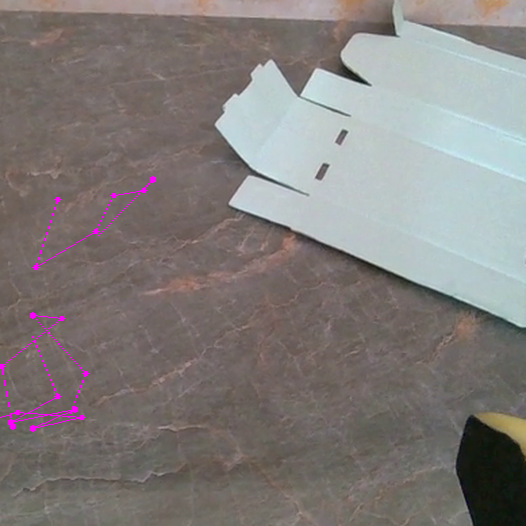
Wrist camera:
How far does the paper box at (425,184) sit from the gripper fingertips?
approx 341 mm

